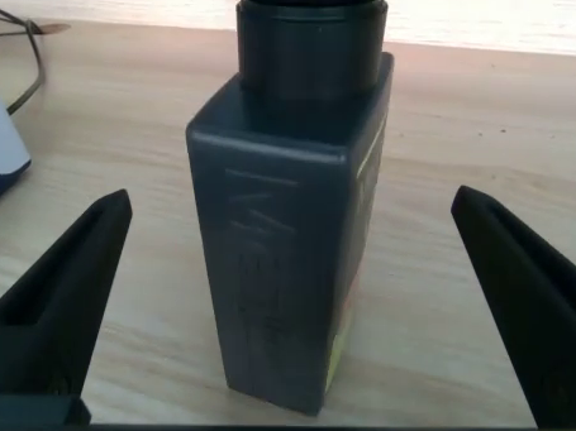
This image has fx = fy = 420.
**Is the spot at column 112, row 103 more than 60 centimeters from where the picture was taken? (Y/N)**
N.

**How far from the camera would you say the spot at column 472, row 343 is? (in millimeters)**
153 millimeters.

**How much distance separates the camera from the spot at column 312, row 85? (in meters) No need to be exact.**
0.08 meters.

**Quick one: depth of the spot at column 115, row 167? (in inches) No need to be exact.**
9 inches.

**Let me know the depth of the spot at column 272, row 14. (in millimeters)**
71 millimeters.

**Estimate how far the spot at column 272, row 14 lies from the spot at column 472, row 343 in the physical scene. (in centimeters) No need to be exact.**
13 centimeters.

